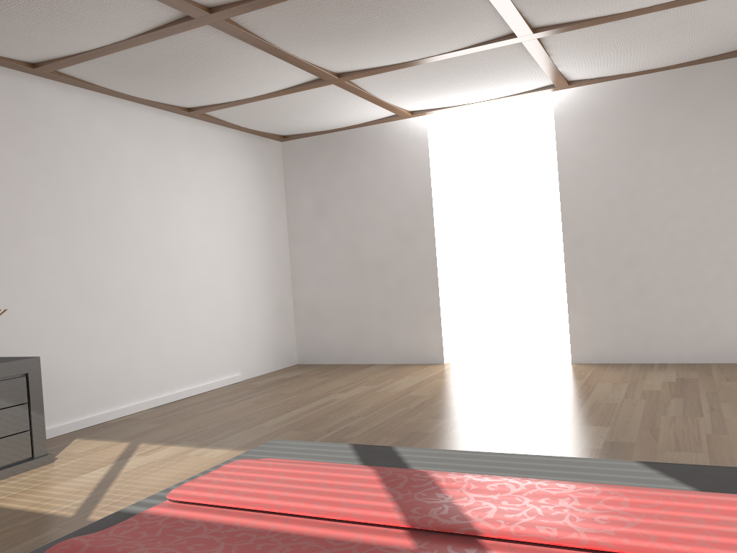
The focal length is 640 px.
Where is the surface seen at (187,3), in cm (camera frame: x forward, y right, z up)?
(322, -91, 137)

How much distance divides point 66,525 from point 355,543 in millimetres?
1742

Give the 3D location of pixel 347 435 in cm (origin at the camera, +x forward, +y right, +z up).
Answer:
(373, -12, -93)

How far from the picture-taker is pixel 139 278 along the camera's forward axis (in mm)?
5045

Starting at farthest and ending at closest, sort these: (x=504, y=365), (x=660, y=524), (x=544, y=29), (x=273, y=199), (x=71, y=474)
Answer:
1. (x=273, y=199)
2. (x=504, y=365)
3. (x=544, y=29)
4. (x=71, y=474)
5. (x=660, y=524)

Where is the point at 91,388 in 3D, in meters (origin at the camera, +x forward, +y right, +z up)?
(4.57, -1.99, -0.80)

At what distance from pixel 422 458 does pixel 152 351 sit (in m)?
3.53

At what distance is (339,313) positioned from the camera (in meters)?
6.74

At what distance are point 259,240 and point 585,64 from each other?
347 centimetres

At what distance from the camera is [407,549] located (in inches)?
54.6

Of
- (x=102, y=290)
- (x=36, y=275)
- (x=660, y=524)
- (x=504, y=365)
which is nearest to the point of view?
(x=660, y=524)

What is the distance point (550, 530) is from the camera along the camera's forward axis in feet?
4.53

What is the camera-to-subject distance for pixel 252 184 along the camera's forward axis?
21.2ft

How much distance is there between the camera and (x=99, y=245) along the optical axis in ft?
15.5

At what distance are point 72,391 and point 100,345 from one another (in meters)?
0.39

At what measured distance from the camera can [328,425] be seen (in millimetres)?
4040

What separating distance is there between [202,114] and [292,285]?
224cm

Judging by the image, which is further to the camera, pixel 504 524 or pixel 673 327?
pixel 673 327

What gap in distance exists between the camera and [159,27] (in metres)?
3.52

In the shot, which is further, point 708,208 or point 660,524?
point 708,208

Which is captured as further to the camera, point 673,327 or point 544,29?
point 673,327

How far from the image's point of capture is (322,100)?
5131 mm

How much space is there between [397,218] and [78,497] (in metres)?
4.14
